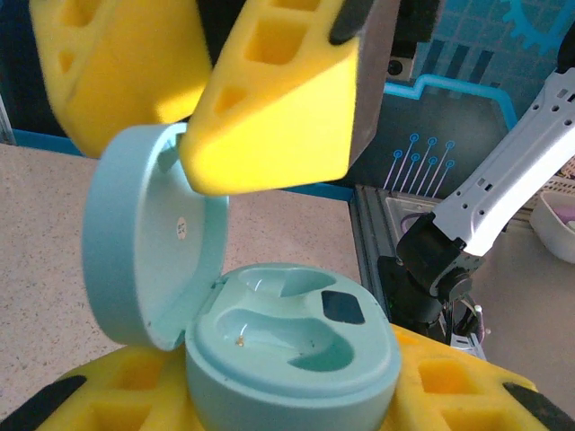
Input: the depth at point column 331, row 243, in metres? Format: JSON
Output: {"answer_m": 0.574}
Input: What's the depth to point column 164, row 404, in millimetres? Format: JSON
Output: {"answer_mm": 52}
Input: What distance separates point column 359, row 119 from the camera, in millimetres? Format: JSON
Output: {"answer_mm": 77}
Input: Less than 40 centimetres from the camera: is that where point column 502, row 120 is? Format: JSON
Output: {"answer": false}
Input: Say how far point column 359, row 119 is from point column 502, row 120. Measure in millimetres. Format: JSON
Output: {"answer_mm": 696}
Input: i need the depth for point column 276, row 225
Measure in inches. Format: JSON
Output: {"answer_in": 23.1}
